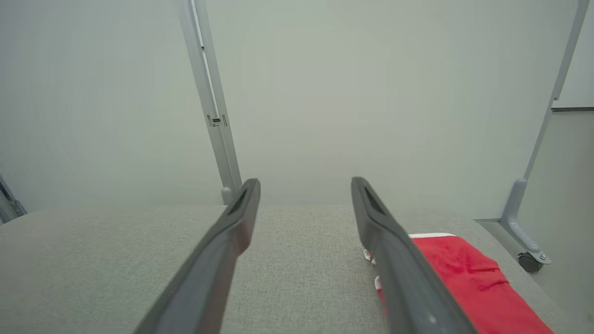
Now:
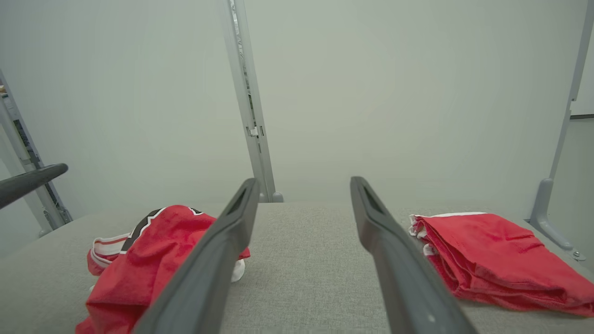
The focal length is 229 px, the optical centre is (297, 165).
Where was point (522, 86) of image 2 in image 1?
[504, 81]
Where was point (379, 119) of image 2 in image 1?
[352, 112]
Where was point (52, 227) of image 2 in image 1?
[4, 219]
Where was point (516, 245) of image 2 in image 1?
[477, 282]
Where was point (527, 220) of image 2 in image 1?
[498, 219]
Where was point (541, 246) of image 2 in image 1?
[504, 282]
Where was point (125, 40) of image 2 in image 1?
[65, 11]
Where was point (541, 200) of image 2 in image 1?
[513, 200]
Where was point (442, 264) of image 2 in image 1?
hidden
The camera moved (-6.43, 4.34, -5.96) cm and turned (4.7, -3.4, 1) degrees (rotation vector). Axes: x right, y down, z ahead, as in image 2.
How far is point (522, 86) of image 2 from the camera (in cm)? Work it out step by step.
In image 1: (504, 81)
Lens distortion: too large to triangulate
Depth ~ 64.8 cm
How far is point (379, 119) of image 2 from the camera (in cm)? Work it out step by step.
In image 1: (352, 112)
Lens distortion: small
With the camera's turn undone = (352, 112) rotated by (-4.7, 3.4, -1) degrees = (365, 130)
Shift in x = 365 - 379 = -14 px
Pixels from centre = 365 - 297 = 68 px
Depth = (focal length * move right - pixels from centre * move ahead) / shift = (229 * (-6.43) - 68 * (-5.96)) / (-14) = (-1472.47 - (-405.28)) / (-14) = -1067.19 / (-14) = 76.2 cm
